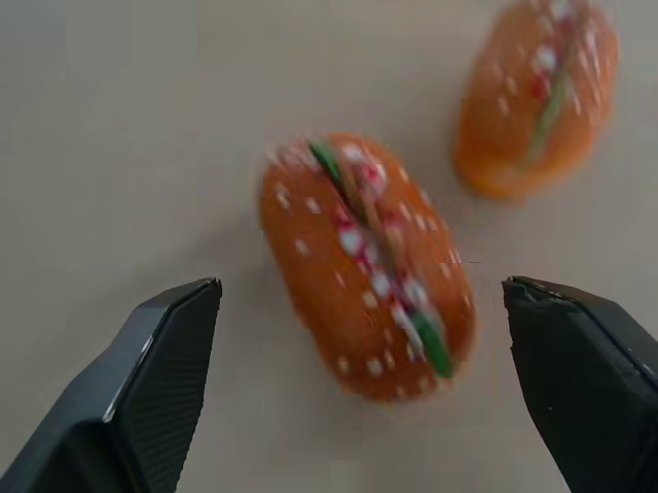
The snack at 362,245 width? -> 4.4 centimetres
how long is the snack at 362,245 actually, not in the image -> 7.3 centimetres
